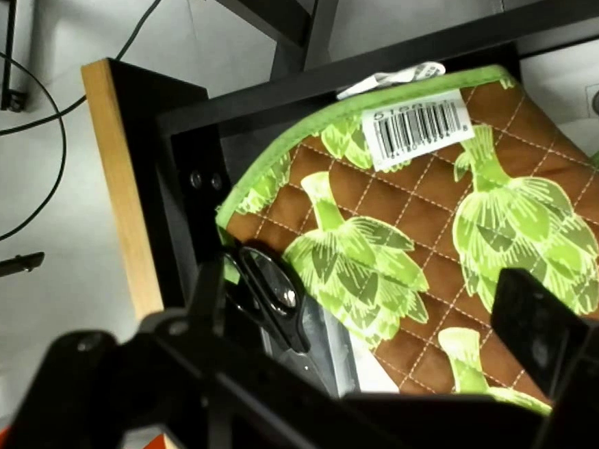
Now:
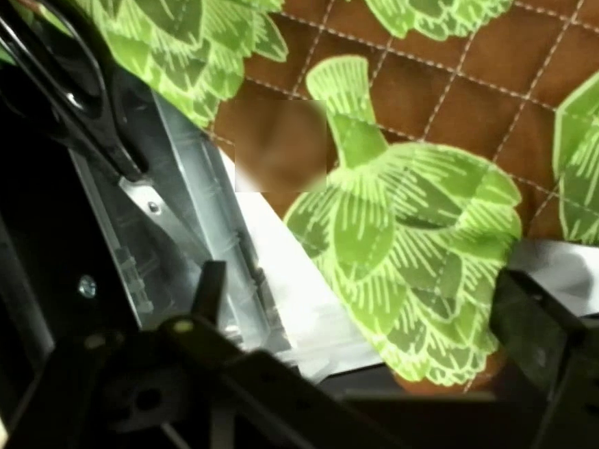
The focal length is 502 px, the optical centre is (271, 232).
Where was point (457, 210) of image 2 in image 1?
hidden
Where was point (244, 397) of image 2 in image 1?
on the gripper
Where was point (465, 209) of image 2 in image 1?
hidden
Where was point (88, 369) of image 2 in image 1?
on the gripper
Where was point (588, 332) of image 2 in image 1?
on the gripper
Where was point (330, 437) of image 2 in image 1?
on the gripper
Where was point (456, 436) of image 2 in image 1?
on the gripper
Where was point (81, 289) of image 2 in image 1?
hidden
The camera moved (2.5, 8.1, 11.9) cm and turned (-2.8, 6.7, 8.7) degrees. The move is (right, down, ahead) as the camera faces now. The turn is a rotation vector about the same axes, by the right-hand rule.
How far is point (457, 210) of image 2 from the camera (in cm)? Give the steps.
Match in image 1: hidden, so can't triangulate
Estimated depth ≈ 15.8 cm
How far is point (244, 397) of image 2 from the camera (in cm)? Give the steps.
Match in image 1: it moves with the camera, so can't triangulate
Estimated depth ≈ 8.6 cm
